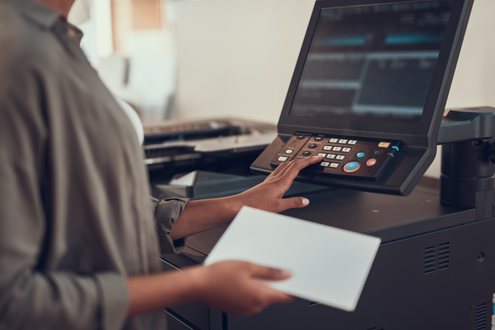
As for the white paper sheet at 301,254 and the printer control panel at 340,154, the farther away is the printer control panel.
